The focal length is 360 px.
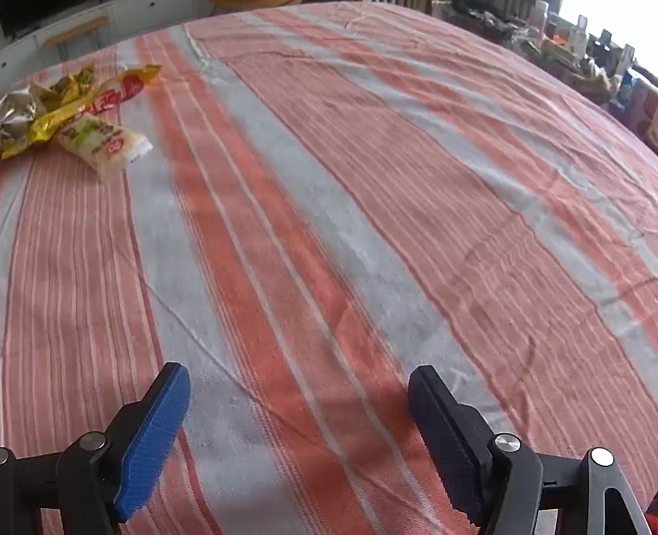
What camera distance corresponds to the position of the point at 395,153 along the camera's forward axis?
0.713 ft

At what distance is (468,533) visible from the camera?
0.092 meters

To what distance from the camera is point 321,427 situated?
4.57 inches

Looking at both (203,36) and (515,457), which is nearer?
(515,457)

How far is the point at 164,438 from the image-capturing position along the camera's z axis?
86mm

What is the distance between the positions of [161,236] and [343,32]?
383 millimetres

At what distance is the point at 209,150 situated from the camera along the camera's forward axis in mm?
212

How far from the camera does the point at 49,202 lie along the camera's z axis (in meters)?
0.182

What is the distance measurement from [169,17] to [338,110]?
2.669m

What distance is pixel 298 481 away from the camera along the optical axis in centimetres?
10.4

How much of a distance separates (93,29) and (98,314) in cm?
274.6

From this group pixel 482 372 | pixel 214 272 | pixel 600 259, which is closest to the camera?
pixel 482 372

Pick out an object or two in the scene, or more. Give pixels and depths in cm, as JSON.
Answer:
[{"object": "white packet", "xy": [106, 142], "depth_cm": 19.8}]

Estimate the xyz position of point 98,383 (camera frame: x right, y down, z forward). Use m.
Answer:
(-0.091, 0.047, 0.117)

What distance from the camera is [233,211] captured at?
0.587 feet

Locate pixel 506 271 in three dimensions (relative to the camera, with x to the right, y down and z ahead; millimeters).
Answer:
(89, 2, 164)

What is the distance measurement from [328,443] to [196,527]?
0.180 feet

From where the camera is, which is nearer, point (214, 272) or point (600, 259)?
point (214, 272)
